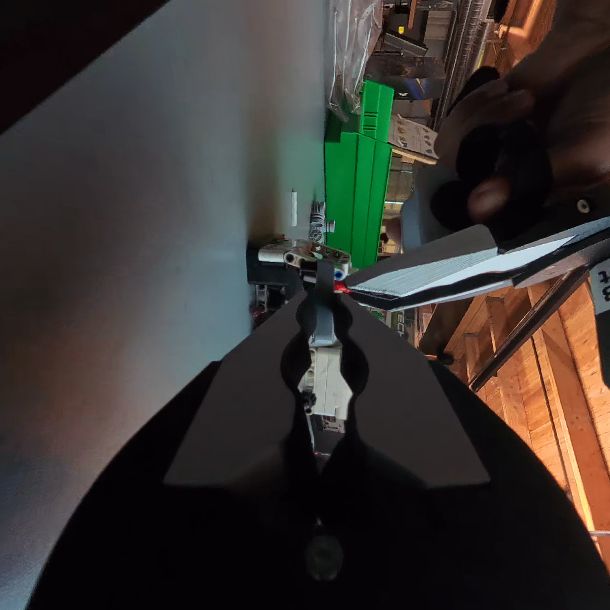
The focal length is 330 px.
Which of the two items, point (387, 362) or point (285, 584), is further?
point (387, 362)

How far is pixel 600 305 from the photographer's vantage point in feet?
0.595

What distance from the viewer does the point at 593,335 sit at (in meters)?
3.354

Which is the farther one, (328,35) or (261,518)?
(328,35)

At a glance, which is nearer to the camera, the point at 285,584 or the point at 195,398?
the point at 285,584

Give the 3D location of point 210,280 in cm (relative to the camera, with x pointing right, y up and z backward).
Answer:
(-4.6, 1.1, -16.8)

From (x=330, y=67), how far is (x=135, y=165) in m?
0.449

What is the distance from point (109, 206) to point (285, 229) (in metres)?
0.223

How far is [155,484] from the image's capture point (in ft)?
0.207

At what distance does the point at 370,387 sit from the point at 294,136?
0.299 m

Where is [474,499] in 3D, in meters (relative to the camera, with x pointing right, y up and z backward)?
(0.032, -0.036, -0.056)

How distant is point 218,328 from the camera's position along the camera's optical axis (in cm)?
18.1

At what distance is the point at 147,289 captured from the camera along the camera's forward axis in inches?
4.68

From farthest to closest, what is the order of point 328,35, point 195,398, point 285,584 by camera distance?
1. point 328,35
2. point 195,398
3. point 285,584

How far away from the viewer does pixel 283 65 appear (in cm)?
26.9

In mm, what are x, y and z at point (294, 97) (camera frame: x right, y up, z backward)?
(-8, 182, -312)

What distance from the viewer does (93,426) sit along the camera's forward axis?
98mm

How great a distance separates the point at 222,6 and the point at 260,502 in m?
0.201

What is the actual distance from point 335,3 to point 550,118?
1.226ft

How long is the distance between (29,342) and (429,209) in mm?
153

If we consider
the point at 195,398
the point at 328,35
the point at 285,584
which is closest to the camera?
the point at 285,584

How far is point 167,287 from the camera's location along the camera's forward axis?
0.431ft

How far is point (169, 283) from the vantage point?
132mm
